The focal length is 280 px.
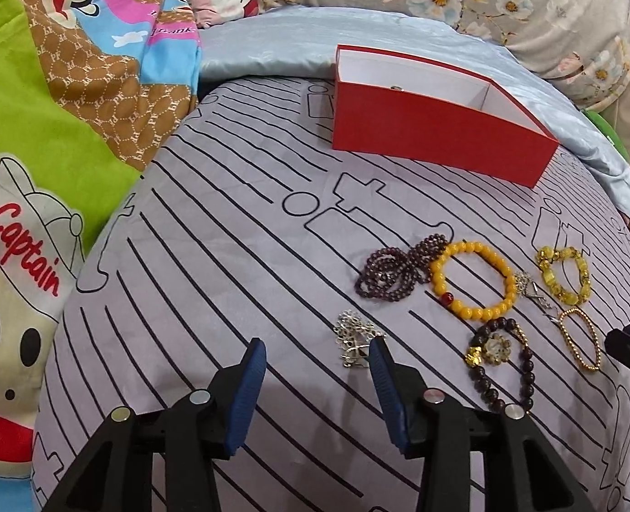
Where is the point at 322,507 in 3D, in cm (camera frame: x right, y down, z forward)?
(0.3, 11.4, 8.9)

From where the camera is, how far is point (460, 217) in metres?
0.195

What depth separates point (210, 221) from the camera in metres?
0.180

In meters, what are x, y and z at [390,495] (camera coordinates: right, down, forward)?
(0.035, 0.111, 0.092)

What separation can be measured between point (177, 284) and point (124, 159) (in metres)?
0.236

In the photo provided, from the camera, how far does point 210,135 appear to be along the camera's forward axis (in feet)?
0.812

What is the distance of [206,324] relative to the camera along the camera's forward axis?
5.48 inches

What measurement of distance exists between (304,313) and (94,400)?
13.5cm

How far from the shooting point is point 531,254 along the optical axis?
179mm

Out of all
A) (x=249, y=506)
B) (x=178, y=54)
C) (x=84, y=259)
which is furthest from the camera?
(x=178, y=54)

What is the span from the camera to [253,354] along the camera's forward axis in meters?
0.103

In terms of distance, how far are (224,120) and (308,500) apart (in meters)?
0.326

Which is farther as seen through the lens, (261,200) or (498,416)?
(261,200)

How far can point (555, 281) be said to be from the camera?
162mm

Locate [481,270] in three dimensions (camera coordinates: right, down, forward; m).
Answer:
(0.115, 0.009, 0.168)

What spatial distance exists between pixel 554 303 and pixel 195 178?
11.86 inches

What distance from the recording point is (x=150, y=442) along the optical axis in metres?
0.058

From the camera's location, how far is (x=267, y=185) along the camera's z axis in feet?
0.668

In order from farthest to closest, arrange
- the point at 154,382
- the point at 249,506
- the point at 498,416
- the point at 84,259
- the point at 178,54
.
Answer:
the point at 178,54
the point at 84,259
the point at 154,382
the point at 249,506
the point at 498,416

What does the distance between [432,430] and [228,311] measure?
0.116 meters

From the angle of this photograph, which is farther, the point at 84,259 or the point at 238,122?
the point at 238,122

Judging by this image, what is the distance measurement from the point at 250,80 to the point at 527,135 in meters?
0.359

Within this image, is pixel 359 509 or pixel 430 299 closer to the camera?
pixel 359 509
